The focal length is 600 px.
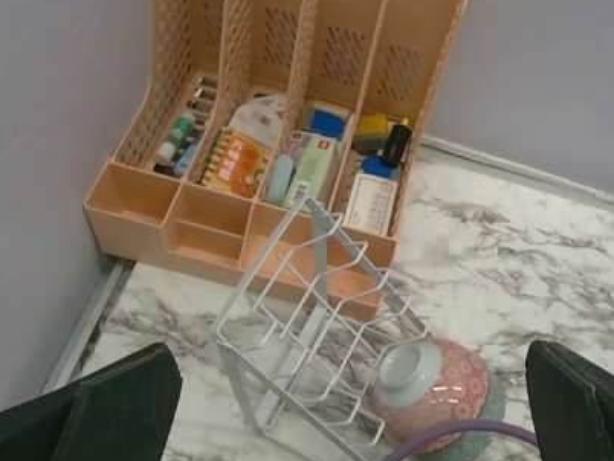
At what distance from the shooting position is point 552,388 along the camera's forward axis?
12.1 cm

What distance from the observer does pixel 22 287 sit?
568 mm

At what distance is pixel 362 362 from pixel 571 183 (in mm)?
426

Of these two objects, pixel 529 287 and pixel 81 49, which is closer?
pixel 81 49

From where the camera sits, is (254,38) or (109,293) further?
(254,38)

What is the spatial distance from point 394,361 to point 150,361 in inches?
16.43

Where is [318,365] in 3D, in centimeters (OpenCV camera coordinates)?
(1.3, 15.1, 66.1)

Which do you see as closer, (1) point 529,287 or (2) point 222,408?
(2) point 222,408

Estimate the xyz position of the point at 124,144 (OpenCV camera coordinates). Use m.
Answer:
(-0.201, -0.094, 0.706)

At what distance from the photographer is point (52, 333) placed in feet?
2.122

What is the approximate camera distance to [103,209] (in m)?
0.685

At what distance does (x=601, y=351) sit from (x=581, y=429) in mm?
686

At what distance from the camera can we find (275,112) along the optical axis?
0.828 metres

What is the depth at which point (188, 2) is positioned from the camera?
2.608 feet

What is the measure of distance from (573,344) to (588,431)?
674 millimetres

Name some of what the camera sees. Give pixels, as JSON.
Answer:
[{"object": "clear dish rack", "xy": [300, 319]}]

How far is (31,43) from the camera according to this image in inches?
19.55

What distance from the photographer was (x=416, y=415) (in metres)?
0.490
